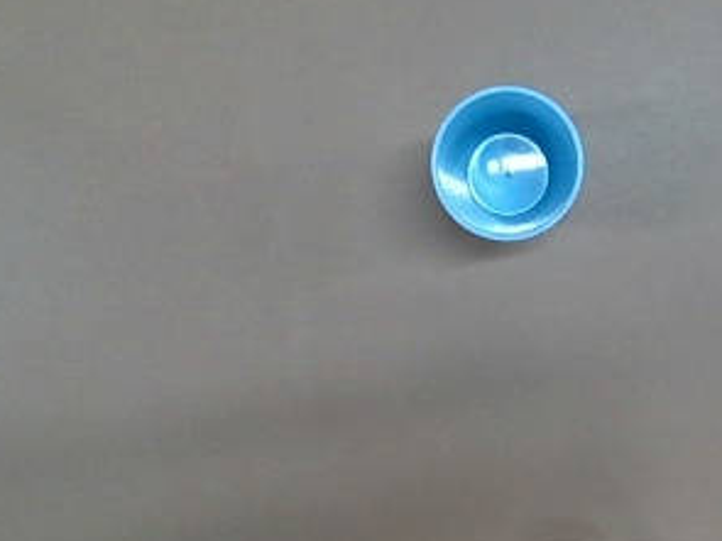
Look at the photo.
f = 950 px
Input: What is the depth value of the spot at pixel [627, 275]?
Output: The spot at pixel [627, 275] sits about 616mm away.
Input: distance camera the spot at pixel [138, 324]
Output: That's 675mm.
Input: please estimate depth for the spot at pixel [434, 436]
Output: Depth: 644mm.
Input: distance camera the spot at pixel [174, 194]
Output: I'd estimate 666mm.
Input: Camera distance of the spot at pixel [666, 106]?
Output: Looks like 606mm.
